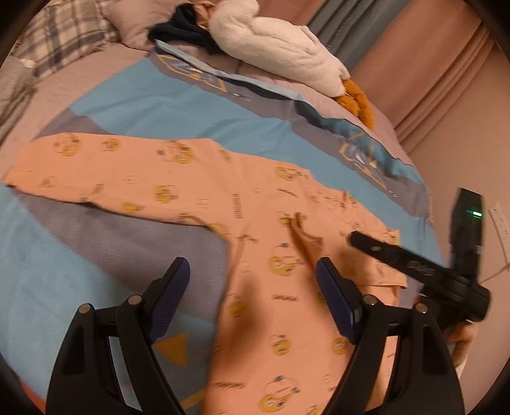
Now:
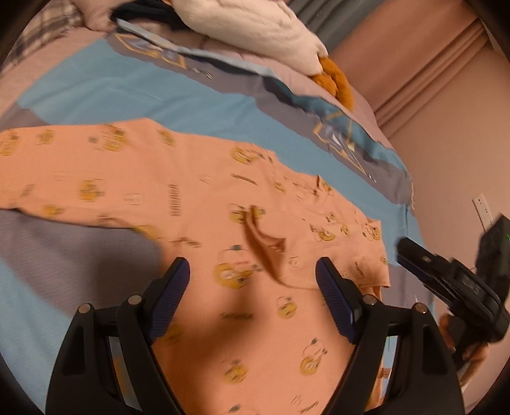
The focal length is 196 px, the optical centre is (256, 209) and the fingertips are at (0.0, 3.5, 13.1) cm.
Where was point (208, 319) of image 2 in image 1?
[263, 299]
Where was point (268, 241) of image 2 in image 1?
[309, 240]
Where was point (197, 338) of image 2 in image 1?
[253, 314]
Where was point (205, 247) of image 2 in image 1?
[261, 243]
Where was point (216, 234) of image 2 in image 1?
[269, 233]
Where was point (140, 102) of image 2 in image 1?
[195, 122]
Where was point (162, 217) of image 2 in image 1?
[229, 219]
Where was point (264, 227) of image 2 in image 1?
[306, 229]
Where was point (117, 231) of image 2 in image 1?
[192, 228]
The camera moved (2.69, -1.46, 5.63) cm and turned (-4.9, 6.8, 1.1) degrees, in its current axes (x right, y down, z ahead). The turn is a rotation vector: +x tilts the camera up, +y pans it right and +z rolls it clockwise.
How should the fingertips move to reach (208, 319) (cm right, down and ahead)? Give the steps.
Match in image 1: (263, 299)
Lens distortion: too large to triangulate
Estimated depth ≈ 14.4 cm
Right of the camera ≈ -4.0 cm
Down from the camera ≈ 9.3 cm
Offset = (right, down, depth) − fingertips = (-4.0, 9.3, 14.4) − (0.0, 3.5, 13.1) = (-4.0, 5.8, 1.3) cm
Between the fingers? no
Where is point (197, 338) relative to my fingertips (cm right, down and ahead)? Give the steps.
Match in image 1: (253, 314)
Lens distortion: too large to triangulate
Estimated depth ≈ 13.0 cm
Right of the camera ≈ -4.8 cm
Down from the camera ≈ 10.6 cm
Offset = (right, down, depth) − fingertips = (-4.8, 10.6, 13.0) − (0.0, 3.5, 13.1) = (-4.8, 7.1, -0.1) cm
Between the fingers? no
